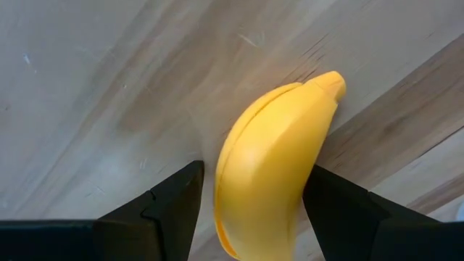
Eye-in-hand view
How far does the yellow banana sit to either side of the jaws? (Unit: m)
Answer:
0.003 m right.
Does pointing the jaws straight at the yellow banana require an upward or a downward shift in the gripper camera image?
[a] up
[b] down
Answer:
[a]
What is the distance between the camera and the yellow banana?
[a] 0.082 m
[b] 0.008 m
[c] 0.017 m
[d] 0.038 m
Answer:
[a]
